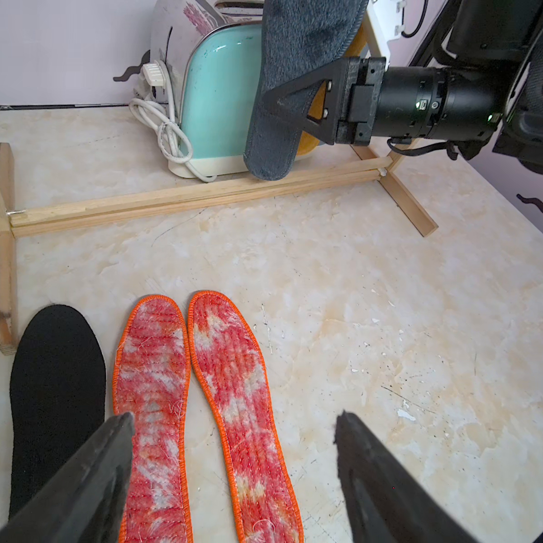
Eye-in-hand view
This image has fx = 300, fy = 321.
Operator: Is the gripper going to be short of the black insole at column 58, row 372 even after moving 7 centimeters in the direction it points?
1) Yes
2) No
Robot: 1
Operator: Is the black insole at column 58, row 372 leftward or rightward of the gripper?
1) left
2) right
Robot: 1
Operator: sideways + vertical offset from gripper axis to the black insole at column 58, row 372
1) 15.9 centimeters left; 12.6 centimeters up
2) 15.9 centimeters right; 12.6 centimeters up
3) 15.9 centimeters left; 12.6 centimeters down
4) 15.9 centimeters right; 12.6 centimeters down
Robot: 3
